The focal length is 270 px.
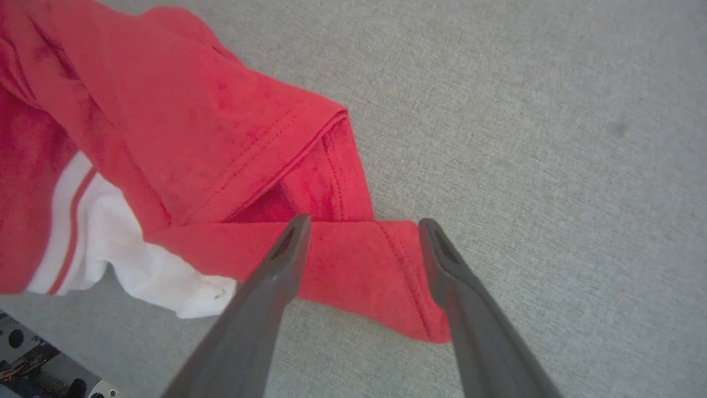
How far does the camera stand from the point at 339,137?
0.14 metres

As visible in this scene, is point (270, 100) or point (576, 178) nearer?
point (270, 100)

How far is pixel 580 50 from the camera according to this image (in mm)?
168

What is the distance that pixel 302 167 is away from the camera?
0.419 feet

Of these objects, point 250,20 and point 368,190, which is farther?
point 250,20

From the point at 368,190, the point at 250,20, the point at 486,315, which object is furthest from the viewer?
the point at 250,20

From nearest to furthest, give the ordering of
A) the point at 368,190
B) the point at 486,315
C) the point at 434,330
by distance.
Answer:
the point at 486,315, the point at 434,330, the point at 368,190

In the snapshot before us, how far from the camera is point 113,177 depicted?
0.14 m

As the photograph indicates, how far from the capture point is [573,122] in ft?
0.51

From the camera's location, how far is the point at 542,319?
0.456 feet

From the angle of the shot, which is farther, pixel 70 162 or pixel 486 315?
pixel 70 162

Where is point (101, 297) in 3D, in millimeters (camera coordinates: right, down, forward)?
(-143, 56, 148)

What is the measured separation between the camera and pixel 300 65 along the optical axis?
16.0 centimetres

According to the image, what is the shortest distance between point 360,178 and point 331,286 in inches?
2.18

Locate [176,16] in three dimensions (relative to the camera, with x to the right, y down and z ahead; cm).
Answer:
(-9.5, -9.7, 14.0)

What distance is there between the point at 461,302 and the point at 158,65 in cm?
15.4

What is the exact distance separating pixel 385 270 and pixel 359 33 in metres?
0.14

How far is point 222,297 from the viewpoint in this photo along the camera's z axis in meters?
0.14

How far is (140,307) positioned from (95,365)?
4.4cm

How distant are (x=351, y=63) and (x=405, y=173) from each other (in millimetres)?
74

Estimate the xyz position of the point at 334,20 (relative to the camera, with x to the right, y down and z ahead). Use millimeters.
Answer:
(-12, -110, 166)

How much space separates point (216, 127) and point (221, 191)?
2.9cm

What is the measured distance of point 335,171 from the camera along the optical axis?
134 mm
